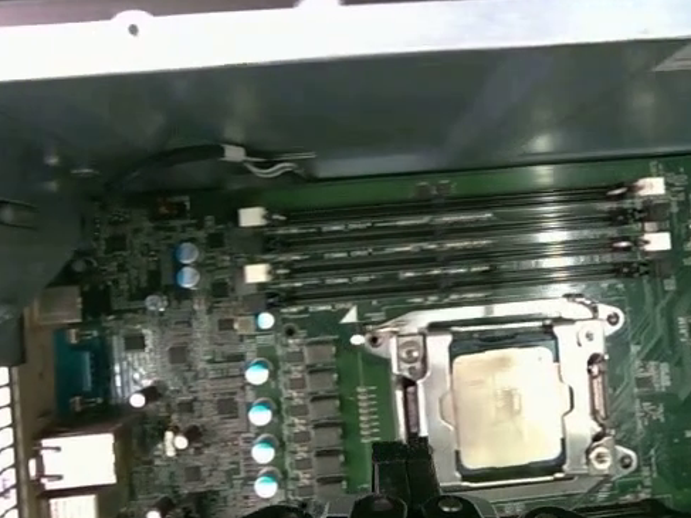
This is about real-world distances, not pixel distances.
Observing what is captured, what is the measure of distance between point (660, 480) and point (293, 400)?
148 mm

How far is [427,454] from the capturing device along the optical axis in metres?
0.145

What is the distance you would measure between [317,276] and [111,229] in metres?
0.080

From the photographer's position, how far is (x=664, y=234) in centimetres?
20.1

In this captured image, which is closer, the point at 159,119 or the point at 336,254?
the point at 159,119

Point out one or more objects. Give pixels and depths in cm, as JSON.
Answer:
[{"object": "cpu cover", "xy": [585, 382], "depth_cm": 21.1}]

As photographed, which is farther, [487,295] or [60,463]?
[487,295]

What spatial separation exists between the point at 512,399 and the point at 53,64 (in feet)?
0.613

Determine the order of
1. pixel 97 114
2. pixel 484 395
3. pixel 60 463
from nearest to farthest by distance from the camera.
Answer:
pixel 97 114 < pixel 60 463 < pixel 484 395

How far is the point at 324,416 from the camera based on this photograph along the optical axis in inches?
8.28

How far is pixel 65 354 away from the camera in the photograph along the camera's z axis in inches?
8.14

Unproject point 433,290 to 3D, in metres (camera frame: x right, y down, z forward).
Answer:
(0.034, 0.012, 0.217)

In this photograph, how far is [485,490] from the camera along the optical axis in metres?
0.211

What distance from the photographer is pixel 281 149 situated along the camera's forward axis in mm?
185

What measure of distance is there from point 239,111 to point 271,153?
5.1cm

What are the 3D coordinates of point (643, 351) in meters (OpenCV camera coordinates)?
(0.118, 0.037, 0.218)

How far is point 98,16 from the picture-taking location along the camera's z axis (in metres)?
0.069

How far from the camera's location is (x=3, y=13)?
0.227 ft
